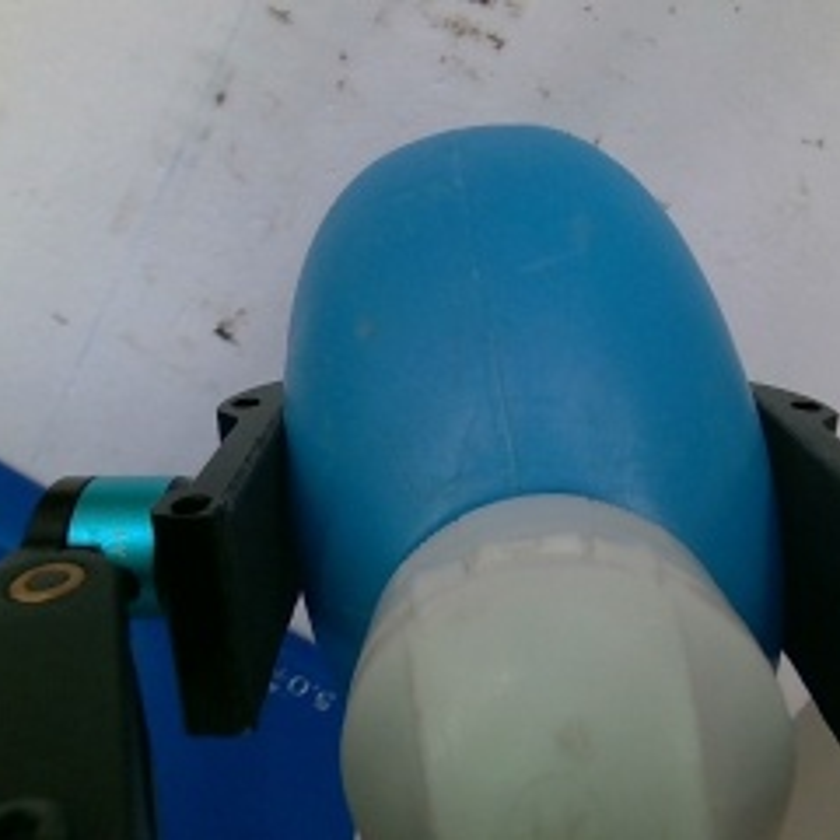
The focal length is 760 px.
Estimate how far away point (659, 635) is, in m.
0.058
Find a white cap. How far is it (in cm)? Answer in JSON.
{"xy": [568, 708], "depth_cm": 5.5}
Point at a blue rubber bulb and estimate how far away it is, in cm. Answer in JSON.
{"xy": [516, 365], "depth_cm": 8.3}
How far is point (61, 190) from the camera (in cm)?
25.4
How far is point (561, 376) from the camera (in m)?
0.083
